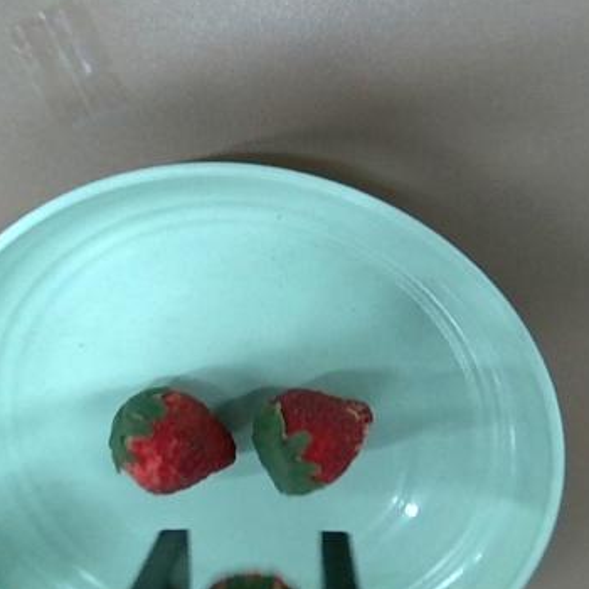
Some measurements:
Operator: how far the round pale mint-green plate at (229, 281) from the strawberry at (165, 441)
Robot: about 2 inches
